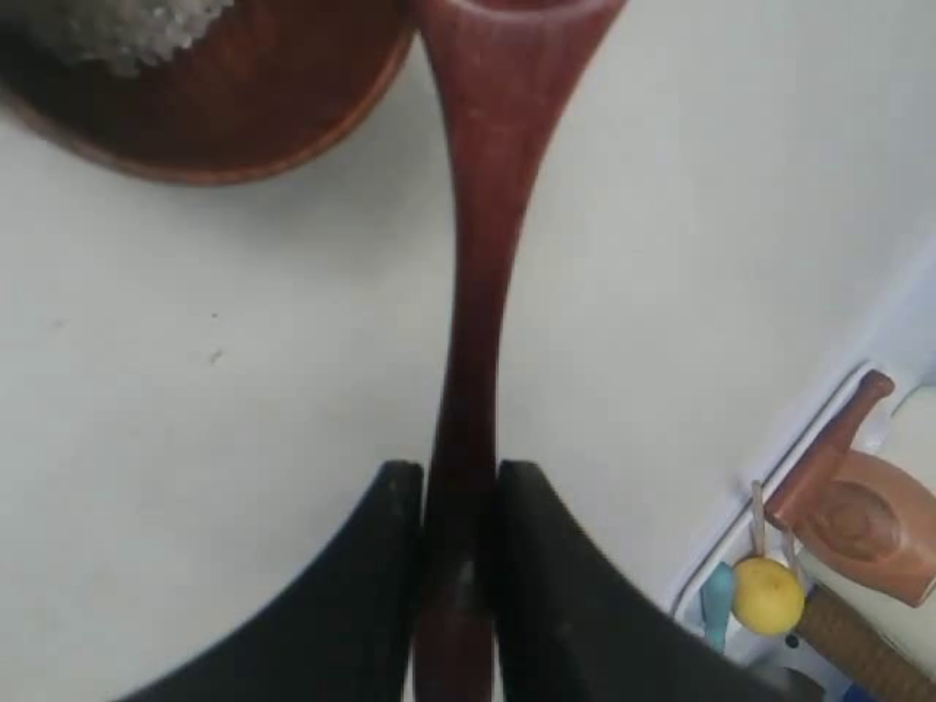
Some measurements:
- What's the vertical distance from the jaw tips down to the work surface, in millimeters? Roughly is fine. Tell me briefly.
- I'd estimate 112 mm.
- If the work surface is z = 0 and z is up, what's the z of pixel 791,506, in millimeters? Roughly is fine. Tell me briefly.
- It's 19 mm up.
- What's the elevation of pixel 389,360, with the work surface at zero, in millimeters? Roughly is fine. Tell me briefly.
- It's 0 mm up.
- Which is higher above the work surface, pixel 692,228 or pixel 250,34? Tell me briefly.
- It's pixel 250,34.
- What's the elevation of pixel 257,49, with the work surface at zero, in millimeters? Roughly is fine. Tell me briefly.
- Its height is 41 mm.
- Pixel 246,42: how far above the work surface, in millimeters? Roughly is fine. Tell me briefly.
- It's 36 mm up.
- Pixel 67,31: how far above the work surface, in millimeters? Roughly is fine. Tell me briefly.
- Its height is 25 mm.
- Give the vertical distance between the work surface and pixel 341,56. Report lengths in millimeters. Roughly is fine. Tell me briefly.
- Its height is 67 mm.
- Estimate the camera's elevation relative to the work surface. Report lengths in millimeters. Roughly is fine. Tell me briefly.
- The camera is at 177 mm.
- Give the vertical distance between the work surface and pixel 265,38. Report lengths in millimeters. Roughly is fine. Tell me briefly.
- Its height is 40 mm.
